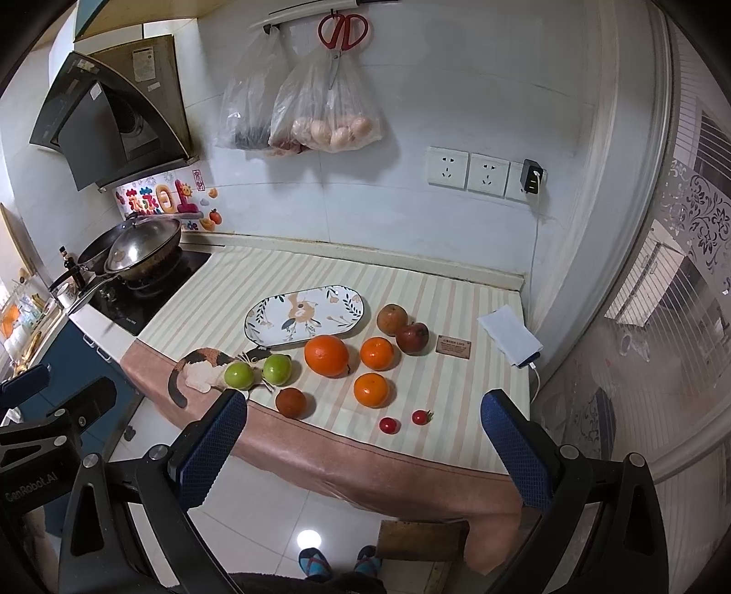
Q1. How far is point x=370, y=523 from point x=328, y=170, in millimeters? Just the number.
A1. 1263

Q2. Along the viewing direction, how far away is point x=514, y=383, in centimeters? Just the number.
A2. 50.9

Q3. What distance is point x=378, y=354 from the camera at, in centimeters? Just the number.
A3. 52.8

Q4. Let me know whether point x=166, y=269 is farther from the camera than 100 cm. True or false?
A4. False.

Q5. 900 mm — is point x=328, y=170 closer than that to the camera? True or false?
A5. True.

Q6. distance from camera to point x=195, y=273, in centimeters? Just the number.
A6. 82.8

